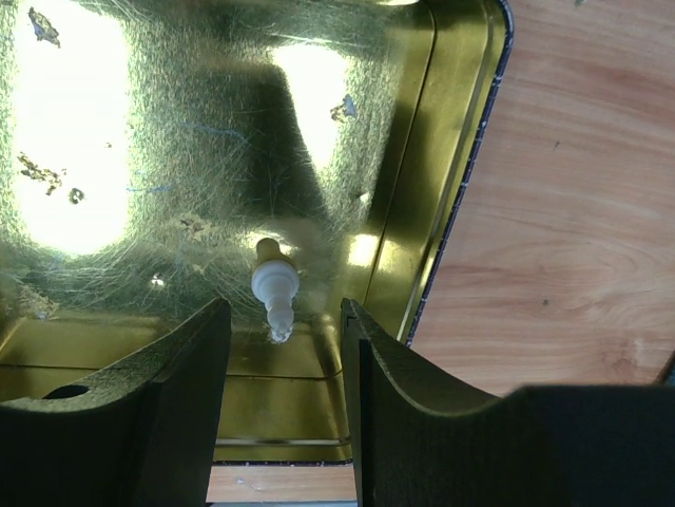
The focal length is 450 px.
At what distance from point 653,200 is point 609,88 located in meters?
0.064

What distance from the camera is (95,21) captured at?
138mm

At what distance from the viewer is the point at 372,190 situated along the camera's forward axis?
0.605ft

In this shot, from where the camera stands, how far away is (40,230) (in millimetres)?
163

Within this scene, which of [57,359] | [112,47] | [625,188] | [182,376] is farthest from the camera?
[625,188]

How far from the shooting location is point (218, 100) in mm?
157

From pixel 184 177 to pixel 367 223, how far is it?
0.076 meters

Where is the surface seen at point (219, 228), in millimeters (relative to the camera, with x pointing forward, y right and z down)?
(178, -47, -10)

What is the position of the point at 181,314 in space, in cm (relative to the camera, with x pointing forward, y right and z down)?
(19.3, -6.8, 2.6)

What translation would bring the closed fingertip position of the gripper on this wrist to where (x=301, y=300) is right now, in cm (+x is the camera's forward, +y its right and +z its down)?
(5.4, 0.1, 0.2)

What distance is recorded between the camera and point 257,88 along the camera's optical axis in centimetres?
15.8

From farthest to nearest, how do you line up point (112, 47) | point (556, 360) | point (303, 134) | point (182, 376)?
point (556, 360), point (303, 134), point (112, 47), point (182, 376)

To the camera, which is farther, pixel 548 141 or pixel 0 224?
pixel 548 141

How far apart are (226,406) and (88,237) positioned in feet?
0.296

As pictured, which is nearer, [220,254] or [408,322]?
[408,322]

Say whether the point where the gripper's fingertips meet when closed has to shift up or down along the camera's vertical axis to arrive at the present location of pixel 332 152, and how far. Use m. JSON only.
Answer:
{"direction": "up", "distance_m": 0.057}

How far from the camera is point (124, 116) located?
15.2 cm

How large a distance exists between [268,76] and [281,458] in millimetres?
143

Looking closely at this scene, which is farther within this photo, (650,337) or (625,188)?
(650,337)

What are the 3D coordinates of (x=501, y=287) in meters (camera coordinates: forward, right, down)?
(0.226, 0.079, 0.017)

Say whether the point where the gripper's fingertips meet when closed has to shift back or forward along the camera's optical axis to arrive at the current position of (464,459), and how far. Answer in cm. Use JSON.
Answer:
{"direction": "back", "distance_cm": 10.4}

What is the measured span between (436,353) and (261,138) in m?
0.142

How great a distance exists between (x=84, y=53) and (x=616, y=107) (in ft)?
0.672

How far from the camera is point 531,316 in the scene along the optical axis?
0.239 meters

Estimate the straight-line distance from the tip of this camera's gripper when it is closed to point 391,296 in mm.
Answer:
51

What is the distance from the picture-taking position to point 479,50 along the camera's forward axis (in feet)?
0.430

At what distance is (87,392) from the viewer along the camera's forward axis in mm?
70
